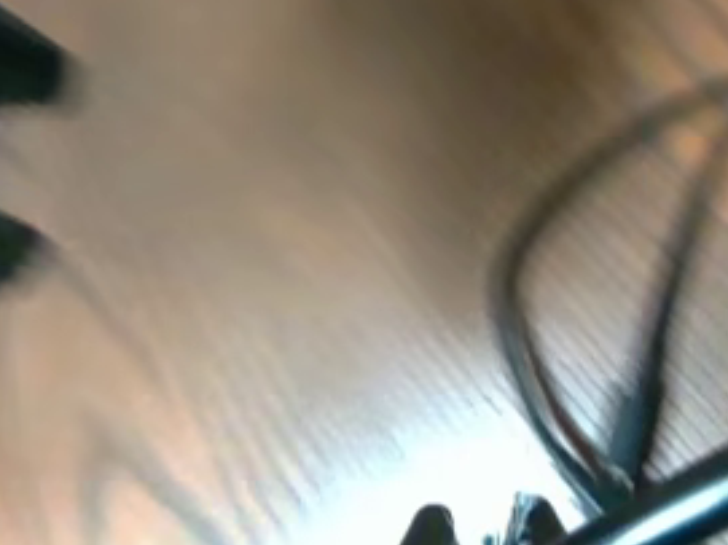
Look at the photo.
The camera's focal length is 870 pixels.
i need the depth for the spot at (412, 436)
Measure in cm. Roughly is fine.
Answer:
About 26 cm.
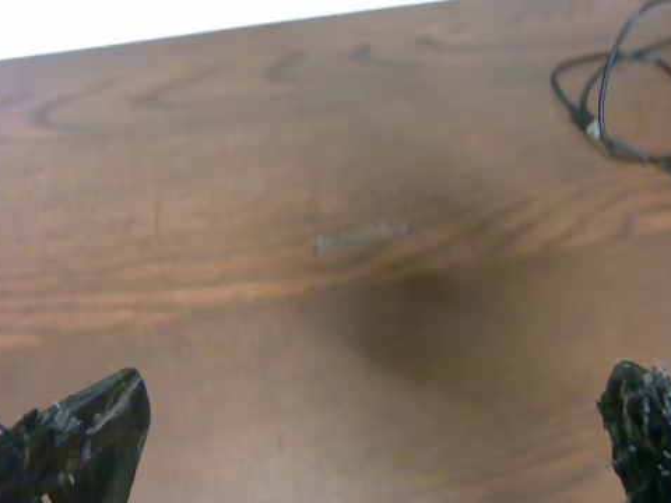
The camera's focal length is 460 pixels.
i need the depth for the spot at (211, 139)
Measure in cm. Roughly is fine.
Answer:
About 44 cm.
